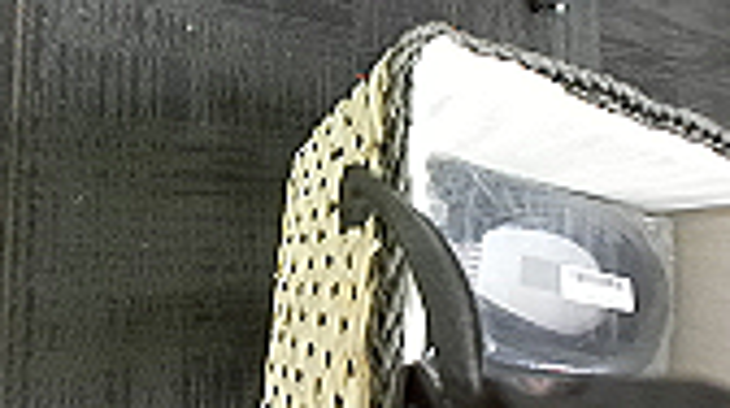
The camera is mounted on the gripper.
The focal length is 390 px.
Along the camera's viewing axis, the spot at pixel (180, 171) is 49.7 cm out.
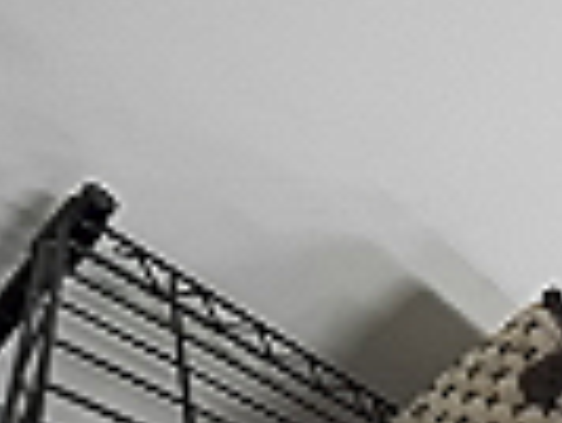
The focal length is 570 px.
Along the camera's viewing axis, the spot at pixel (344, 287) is 52.0 cm out.
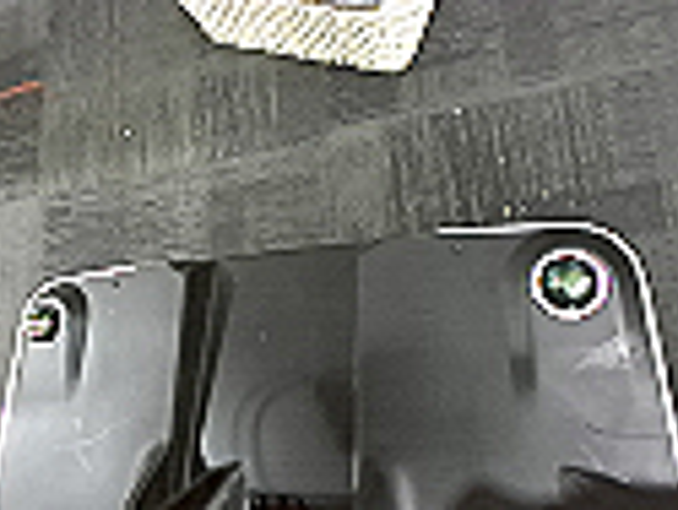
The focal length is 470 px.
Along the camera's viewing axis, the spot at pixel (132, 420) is 48.4 cm out.
